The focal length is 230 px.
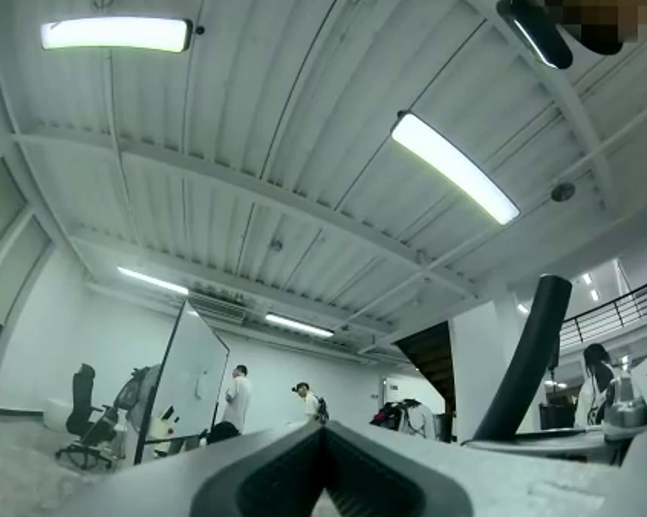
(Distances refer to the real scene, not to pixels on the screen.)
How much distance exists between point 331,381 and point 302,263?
2.88 metres

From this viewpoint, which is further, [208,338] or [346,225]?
[346,225]

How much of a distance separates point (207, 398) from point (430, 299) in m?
3.08

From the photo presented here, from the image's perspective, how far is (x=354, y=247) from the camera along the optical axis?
8.363 ft

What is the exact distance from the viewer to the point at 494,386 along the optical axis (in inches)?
87.89

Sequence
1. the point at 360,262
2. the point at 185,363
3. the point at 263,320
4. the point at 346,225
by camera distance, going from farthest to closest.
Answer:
the point at 263,320, the point at 360,262, the point at 346,225, the point at 185,363

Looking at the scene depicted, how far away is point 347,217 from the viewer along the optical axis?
2.18 metres

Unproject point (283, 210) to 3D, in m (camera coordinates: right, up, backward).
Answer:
(-0.334, 0.414, -1.971)

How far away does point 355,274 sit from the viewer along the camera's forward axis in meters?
2.93

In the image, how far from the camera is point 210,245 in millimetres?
2749

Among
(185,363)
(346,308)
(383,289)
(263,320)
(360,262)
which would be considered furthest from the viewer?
(263,320)

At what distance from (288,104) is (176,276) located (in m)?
3.07

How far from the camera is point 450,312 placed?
288.4 cm

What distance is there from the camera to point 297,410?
3743mm

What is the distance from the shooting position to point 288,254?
9.078ft

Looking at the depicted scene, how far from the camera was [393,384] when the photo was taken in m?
3.94

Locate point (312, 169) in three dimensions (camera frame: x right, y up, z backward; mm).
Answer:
(-85, 735, -1888)

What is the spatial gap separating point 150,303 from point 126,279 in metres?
0.67

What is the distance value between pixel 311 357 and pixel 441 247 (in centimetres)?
340.2

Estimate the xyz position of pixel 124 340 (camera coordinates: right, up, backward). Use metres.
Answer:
(-3.446, -1.254, -3.055)

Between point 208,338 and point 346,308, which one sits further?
point 346,308

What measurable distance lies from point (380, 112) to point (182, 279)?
3476 millimetres

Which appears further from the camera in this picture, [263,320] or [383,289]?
[263,320]
